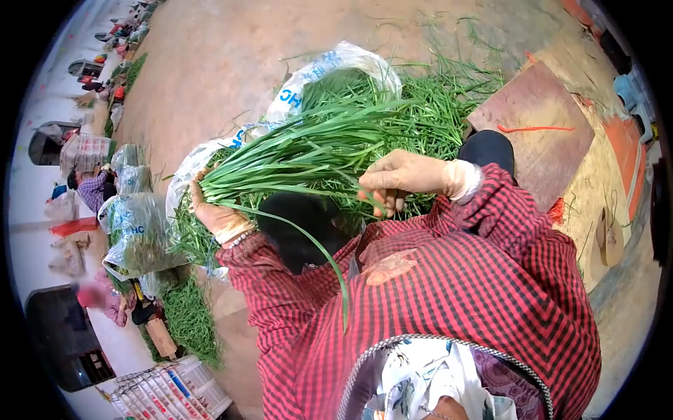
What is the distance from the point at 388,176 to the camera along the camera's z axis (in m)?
0.261

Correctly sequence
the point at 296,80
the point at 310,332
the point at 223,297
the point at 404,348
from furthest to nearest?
1. the point at 223,297
2. the point at 296,80
3. the point at 310,332
4. the point at 404,348

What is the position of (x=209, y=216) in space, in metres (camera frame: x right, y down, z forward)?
(-0.213, 0.005, 0.309)

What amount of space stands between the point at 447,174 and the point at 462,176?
2.0cm

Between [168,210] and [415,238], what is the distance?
86.0 cm

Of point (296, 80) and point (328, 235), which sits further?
point (328, 235)

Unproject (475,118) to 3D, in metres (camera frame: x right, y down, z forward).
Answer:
(0.331, -0.231, 0.410)

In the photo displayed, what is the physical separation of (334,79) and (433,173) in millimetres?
677

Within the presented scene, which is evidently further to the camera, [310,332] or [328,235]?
[328,235]

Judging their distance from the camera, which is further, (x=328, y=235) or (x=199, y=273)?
(x=199, y=273)

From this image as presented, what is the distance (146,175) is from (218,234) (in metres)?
2.147

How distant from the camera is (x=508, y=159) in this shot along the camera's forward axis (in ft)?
0.957

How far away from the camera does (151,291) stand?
114.6 centimetres

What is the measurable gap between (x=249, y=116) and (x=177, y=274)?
139.9cm

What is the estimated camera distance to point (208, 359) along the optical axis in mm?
1293

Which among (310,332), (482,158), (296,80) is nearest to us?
(310,332)

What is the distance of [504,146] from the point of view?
0.293m

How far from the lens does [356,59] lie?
611 millimetres

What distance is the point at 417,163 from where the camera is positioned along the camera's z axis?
0.834ft

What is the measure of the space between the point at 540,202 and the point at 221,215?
27.51 inches

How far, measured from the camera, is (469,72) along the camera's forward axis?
65.5cm

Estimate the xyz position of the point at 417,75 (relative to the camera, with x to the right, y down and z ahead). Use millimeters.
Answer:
(327, -579, 724)

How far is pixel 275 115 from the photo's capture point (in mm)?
681
